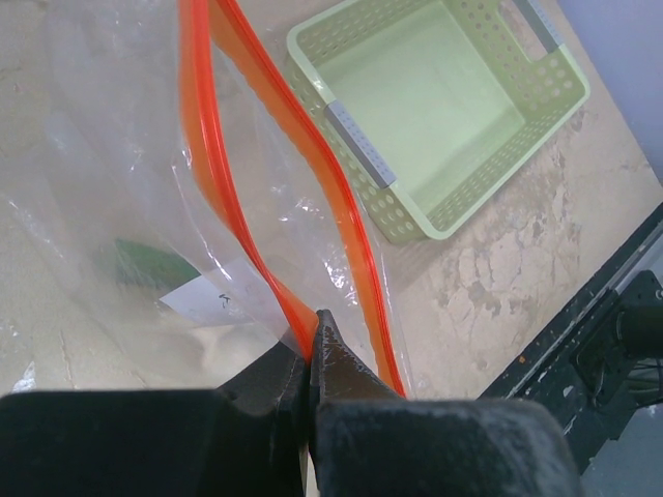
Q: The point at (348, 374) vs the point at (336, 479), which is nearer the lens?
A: The point at (336, 479)
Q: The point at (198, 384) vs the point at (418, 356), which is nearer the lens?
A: The point at (198, 384)
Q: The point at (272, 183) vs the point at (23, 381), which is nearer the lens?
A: The point at (23, 381)
